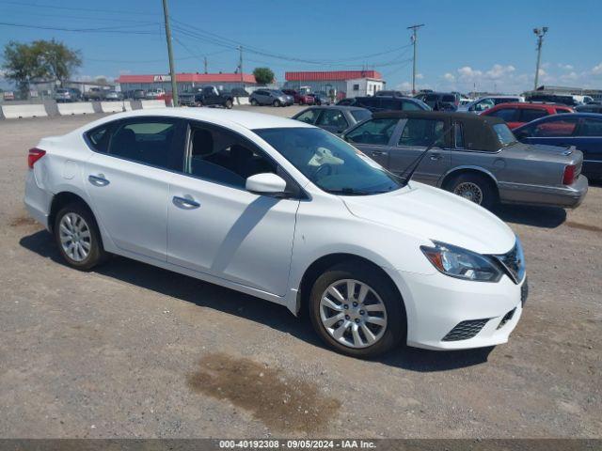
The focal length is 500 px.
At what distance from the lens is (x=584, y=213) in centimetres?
863

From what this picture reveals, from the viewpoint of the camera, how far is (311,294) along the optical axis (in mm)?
3758

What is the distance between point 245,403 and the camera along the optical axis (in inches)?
124

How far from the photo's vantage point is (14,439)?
2.74 meters

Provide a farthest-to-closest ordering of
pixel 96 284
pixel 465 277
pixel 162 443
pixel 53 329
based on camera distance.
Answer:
pixel 96 284, pixel 53 329, pixel 465 277, pixel 162 443

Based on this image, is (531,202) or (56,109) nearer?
(531,202)

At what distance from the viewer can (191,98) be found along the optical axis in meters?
42.5

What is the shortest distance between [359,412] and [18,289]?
345cm

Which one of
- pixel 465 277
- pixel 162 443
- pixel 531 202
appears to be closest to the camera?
pixel 162 443

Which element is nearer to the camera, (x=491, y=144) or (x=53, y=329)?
(x=53, y=329)

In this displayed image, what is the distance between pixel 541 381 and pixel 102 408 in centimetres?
292

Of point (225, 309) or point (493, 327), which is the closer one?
point (493, 327)

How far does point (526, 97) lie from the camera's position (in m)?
31.7

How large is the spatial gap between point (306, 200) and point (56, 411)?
7.00ft

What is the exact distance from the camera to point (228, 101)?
43.1m

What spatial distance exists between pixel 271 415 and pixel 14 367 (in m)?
1.82

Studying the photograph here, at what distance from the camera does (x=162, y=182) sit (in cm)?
435

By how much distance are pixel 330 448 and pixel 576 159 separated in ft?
21.3

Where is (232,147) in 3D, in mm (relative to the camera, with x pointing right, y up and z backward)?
(-574, 661, -4219)

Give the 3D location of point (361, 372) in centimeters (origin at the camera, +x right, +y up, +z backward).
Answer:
(43, -103, -353)

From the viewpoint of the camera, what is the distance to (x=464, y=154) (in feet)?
25.5

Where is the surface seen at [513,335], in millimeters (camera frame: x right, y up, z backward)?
(1752, -913, -4141)

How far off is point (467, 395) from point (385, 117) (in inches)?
238
